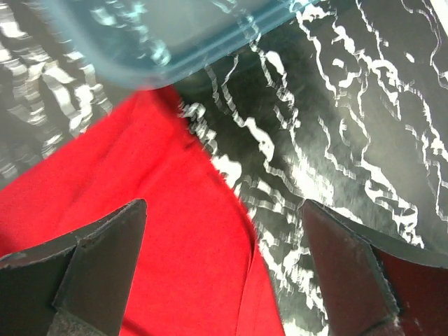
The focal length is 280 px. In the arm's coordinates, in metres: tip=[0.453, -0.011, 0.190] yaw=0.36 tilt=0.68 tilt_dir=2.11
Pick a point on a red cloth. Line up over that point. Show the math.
Red cloth: at (201, 283)
Going straight down, the gripper lands at: (247, 157)
Gap right in the picture ≈ -0.061 m
Gap up in the picture ≈ -0.170 m
Picture right, in the arm's axes = (cos(yaw), sin(yaw)) = (cos(0.36), sin(0.36)) = (0.936, 0.352)
Picture up, in the arm's axes = (-sin(yaw), cos(yaw)) = (-0.352, 0.936)
Move = gap right × picture right + gap up × picture up = -0.061 × (0.936, 0.352) + (-0.170) × (-0.352, 0.936) = (0.003, -0.181) m
Target = tip + move = (0.453, -0.011) + (0.003, -0.181) = (0.456, -0.192) m
Length of the move = √(0.003² + (-0.181)²) = 0.181 m
Lined up before the move (within 0.02 m)? 0.181 ≥ 0.02, so no
